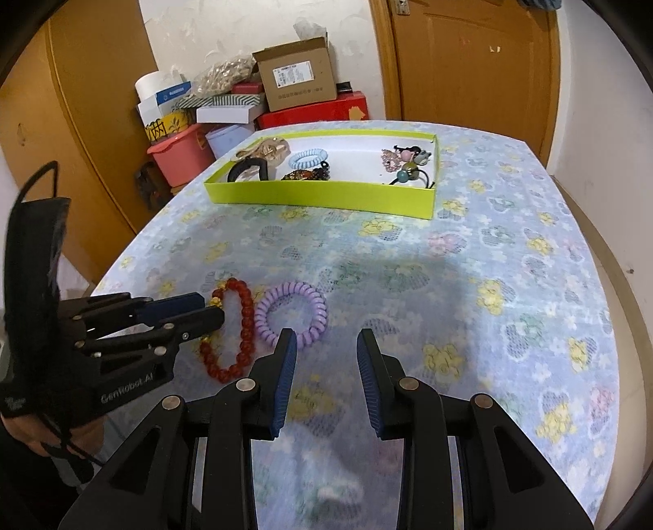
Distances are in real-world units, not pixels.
How far from the spot at pixel <203, 348> is the spot at pixel <454, 124>?
Approximately 1145 mm
Which has the larger distance to the camera, the spot at pixel <203, 348> or the spot at pixel <203, 146>?
The spot at pixel <203, 146>
Depth comparison between the spot at pixel <454, 124> and the spot at pixel <121, 327>: which is farther?
The spot at pixel <454, 124>
What distance is the spot at pixel <409, 399> from the camera at?
Approximately 69 mm
I want to know how far the spot at pixel <301, 331> is from the camera.
Approximately 164 mm
